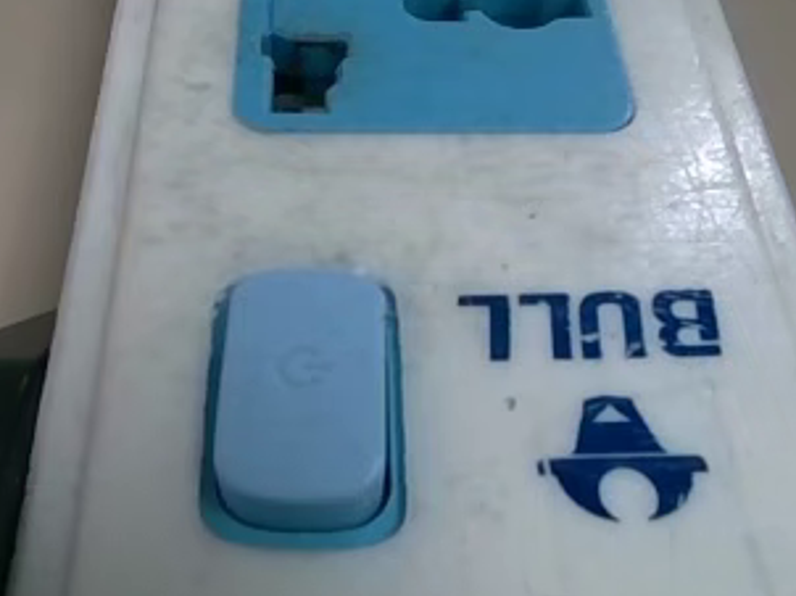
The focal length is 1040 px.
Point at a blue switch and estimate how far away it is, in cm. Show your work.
Pixel: (301, 407)
Edge pixels: (303, 270), (303, 547)
Size in pixels = 547 − 270 = 277 px
Actual size ≈ 1.8 cm
Depth = focal length × actual size / size in pixels = 1040 × 1.8 / 277 = 6.8 cm
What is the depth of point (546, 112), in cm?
8.2
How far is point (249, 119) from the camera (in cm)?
8.2
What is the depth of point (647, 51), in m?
0.087
